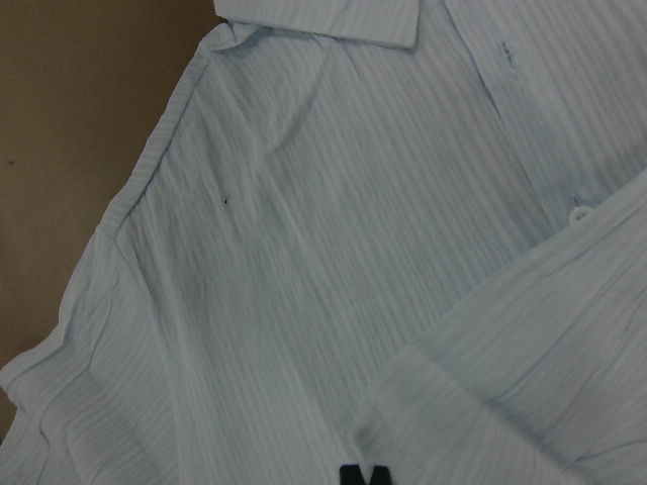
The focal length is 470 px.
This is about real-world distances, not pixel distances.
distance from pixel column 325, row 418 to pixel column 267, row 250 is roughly 10 centimetres
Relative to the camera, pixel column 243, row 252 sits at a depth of 27 centimetres.
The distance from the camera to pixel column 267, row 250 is 27 centimetres.
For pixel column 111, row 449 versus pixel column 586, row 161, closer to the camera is pixel column 586, row 161.
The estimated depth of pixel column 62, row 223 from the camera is 33 centimetres.
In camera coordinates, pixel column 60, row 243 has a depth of 33 centimetres.
